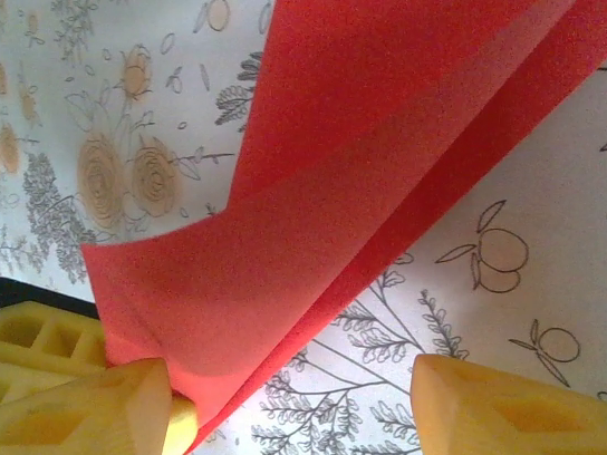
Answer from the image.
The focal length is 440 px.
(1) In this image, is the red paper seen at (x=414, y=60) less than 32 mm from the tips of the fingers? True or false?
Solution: False.
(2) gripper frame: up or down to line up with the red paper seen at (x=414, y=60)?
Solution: Up.
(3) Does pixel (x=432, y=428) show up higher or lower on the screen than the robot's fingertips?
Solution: Lower.
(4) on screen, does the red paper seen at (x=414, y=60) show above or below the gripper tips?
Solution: Above.
